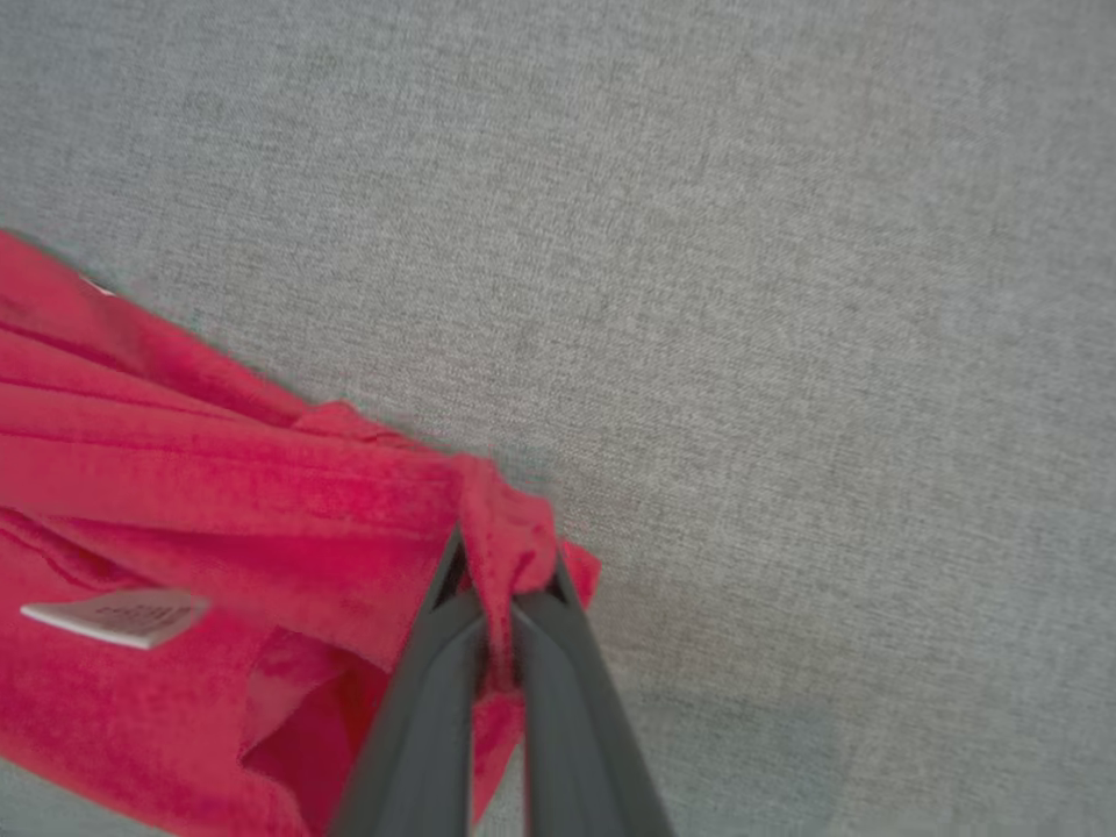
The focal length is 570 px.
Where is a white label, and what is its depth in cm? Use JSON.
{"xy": [122, 614], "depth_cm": 13.8}
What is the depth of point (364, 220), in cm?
14.1
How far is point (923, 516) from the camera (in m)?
0.13
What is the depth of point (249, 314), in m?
0.14
